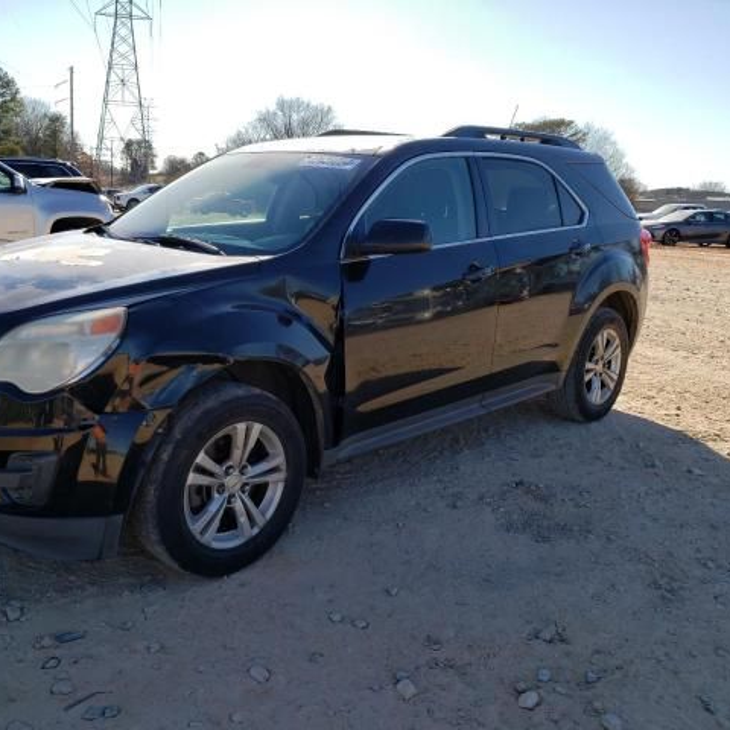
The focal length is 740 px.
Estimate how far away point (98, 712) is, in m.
2.357
